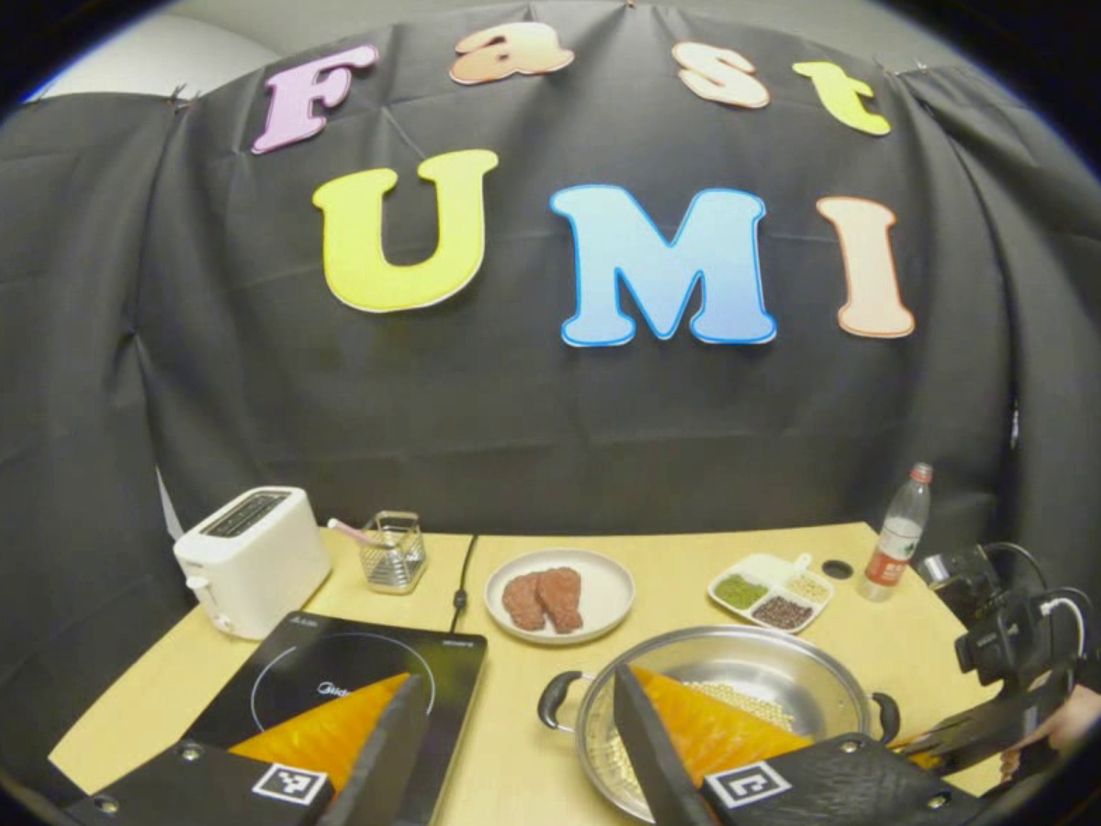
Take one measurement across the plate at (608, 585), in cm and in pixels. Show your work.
True size ~ 21.9 cm
Edges: (485, 596), (633, 596)
Size in pixels = 633 - 485 = 148 px
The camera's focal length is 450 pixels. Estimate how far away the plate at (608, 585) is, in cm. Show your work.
Depth = focal length * true size / size in pixels = 450 * 21.9 / 148 = 66.6 cm
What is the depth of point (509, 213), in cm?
65.8
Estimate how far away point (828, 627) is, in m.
0.493
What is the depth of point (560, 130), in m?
0.587
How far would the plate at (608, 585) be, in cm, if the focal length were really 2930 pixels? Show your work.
Depth = focal length * true size / size in pixels = 2930 * 21.9 / 148 = 433.6 cm
